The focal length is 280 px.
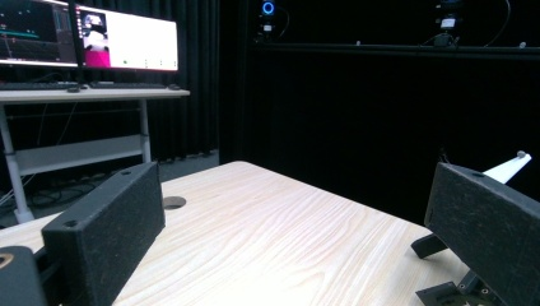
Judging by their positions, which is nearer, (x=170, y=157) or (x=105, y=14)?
(x=105, y=14)

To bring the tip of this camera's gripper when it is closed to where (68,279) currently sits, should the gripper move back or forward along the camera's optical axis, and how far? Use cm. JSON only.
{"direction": "back", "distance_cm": 5.6}

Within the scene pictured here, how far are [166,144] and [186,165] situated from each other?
0.256 m

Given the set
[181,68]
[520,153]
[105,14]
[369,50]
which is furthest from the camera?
[181,68]

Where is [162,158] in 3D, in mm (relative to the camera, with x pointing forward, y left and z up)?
(2488, 970, -50)

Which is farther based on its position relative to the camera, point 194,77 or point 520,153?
point 194,77

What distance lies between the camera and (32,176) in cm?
182.7

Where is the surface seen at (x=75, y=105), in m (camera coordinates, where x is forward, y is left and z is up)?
(1.833, 1.298, 0.321)

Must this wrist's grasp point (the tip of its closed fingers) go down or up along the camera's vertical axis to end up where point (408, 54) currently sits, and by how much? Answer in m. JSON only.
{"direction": "up", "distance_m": 0.392}

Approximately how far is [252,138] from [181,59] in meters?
1.134

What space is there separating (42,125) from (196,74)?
121.7 cm

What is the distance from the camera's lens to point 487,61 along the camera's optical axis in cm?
93.1

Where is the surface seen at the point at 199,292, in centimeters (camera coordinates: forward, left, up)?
(29.9, 7.7, -15.1)

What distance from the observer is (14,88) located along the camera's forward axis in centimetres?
133.1

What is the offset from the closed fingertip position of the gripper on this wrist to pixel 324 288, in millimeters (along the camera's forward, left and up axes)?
(204, -53, -149)

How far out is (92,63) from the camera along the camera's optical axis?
168.6 cm

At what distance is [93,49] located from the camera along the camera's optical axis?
1.671m

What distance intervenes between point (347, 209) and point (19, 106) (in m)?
2.018

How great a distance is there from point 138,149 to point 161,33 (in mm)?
848

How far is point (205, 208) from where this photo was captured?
1.546ft

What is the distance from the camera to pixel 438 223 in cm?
8.9

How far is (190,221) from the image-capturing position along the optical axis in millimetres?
429

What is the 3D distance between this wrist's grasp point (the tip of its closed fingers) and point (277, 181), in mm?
483

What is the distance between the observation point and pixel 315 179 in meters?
1.565

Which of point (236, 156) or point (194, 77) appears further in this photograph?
point (194, 77)

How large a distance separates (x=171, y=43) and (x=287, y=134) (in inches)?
43.64

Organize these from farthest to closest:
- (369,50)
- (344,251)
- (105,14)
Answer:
(105,14) → (369,50) → (344,251)
